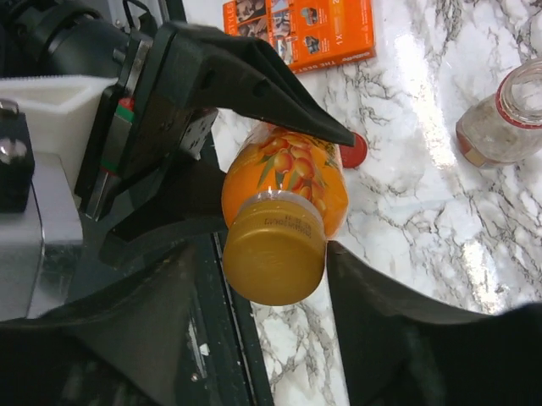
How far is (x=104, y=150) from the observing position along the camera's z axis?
124 millimetres

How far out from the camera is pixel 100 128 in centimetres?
11.8

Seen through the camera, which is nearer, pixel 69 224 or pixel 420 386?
pixel 420 386

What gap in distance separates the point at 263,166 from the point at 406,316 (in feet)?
0.316

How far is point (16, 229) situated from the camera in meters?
0.075

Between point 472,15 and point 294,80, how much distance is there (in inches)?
9.86

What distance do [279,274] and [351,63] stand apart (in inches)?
12.59

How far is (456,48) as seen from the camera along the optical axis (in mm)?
328

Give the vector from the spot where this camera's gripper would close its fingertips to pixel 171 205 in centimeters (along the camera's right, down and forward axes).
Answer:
(-4.7, -1.9, 2.4)

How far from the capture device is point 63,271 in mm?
88

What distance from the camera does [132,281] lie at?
0.326 feet

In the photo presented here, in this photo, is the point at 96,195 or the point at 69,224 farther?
the point at 96,195

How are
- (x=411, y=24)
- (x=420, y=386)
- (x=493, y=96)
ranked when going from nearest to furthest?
(x=420, y=386) < (x=493, y=96) < (x=411, y=24)

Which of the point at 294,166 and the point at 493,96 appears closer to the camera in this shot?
the point at 294,166

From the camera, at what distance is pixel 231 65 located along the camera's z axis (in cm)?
11.6

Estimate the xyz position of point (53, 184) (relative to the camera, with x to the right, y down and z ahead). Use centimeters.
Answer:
(-5.9, -0.5, 8.8)

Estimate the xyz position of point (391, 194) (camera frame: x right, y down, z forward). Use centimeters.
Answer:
(12.7, -1.1, 35.7)

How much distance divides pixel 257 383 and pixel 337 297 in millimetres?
374

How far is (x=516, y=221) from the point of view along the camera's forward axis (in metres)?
0.312

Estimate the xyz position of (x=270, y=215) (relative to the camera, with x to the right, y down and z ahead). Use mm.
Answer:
(-1, 4, 122)

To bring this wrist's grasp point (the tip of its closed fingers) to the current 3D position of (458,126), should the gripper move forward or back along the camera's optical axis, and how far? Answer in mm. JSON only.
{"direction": "forward", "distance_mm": 141}

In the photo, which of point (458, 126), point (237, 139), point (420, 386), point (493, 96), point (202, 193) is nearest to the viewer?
point (420, 386)

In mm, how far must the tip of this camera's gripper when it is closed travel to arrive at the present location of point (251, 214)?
28

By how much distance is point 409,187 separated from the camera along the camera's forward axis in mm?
349

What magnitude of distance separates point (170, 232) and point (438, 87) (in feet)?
1.011

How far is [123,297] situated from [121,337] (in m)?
0.011

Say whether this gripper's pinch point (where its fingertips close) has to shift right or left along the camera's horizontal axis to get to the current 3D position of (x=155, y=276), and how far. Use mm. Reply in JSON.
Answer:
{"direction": "left", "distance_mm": 30}
